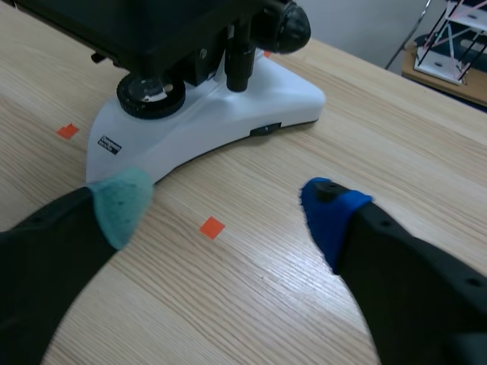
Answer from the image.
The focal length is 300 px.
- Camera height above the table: 287 mm
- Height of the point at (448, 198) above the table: 0 mm
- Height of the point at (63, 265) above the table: 192 mm
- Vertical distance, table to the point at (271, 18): 139 mm
